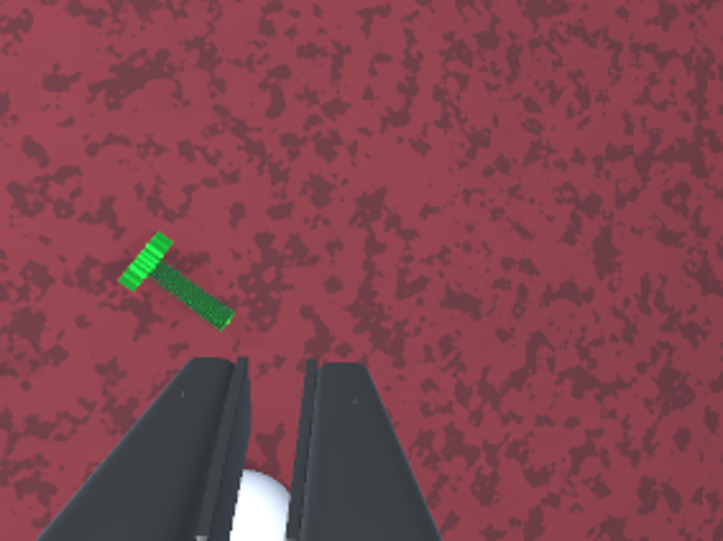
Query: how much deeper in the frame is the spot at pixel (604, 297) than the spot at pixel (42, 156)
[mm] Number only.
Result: 81
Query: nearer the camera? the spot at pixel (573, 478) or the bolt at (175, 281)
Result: bolt at (175, 281)
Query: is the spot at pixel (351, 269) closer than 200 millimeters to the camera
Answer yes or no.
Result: No.
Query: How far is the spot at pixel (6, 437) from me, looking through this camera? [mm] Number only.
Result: 360
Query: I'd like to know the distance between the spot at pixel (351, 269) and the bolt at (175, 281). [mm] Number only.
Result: 91
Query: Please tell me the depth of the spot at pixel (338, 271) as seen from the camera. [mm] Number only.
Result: 395
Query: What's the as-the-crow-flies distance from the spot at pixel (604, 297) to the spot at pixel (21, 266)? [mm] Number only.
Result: 307
